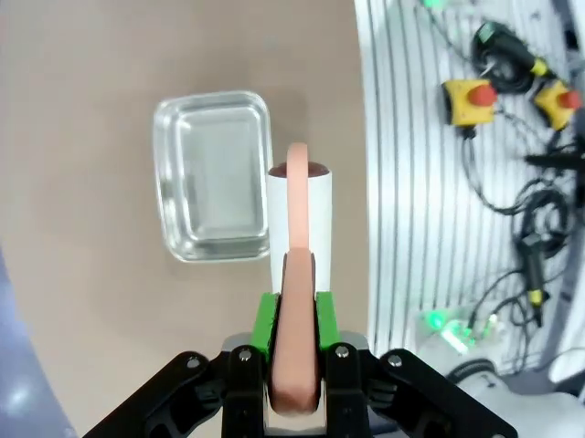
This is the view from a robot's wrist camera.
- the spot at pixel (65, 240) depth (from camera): 41.0cm.
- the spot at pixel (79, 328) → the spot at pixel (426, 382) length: 53.5cm.
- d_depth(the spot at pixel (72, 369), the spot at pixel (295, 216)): 28.6cm.
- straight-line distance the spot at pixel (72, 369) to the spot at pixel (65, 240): 24.7cm.
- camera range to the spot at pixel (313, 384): 10.2cm.
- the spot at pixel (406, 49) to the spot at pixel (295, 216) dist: 49.2cm.
